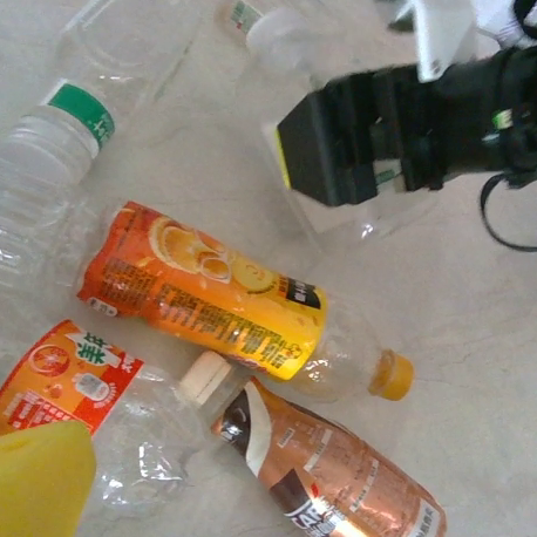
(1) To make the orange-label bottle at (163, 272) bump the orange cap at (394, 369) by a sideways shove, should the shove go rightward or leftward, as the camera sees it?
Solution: Rightward.
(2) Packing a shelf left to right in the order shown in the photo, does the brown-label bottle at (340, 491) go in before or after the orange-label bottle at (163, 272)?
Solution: After.
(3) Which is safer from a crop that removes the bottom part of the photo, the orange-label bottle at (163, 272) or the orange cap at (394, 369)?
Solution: The orange-label bottle.
